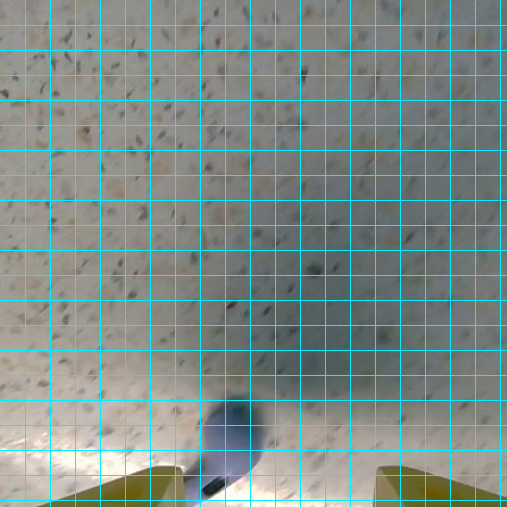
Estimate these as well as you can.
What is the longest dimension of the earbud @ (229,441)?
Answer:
About 2.7 cm.
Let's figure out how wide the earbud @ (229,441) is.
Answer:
It's about 1.5 cm across.
